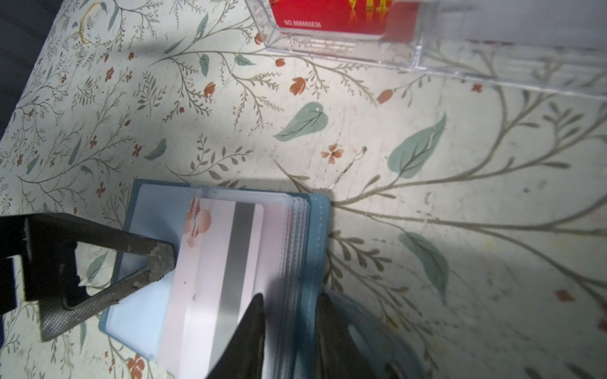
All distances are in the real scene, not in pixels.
Prompt: How far is pixel (454, 223) located from pixel (330, 202)? Tell me briefly.
Response: Estimated: 5.2 cm.

Prompt: For this image, determine the depth of pixel (480, 266). Answer in a sentence.
Response: It's 8.1 cm away.

Prompt: Estimate, in the real 3D scene, the distance from pixel (84, 361) to pixel (480, 266). Tell me briefly.
Response: About 26.0 cm.

